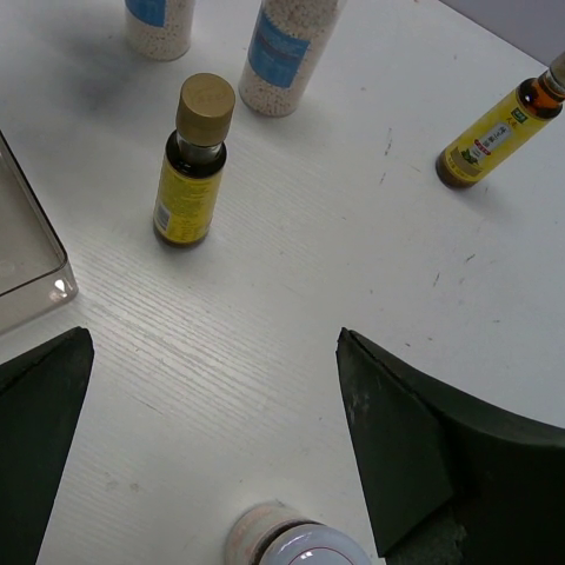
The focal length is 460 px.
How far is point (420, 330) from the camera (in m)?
0.38
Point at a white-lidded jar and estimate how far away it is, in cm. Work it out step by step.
Position in the image: (158, 24)
Edge pixels: (126, 30), (191, 30)
Span in the image = 191 - 126 = 65 px
True span ~ 5.6 cm
Depth = focal length * true span / span in the image = 460 * 5.6 / 65 = 39.6 cm
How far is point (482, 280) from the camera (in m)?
0.41
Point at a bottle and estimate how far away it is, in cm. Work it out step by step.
Position in the image: (532, 105)
Edge pixels: (511, 93), (541, 128)
Span in the image = sqrt((541 - 511)**2 + (128 - 93)**2) = 46 px
True span ~ 3.6 cm
Depth = focal length * true span / span in the image = 460 * 3.6 / 46 = 36.0 cm
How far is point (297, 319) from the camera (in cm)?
36.5
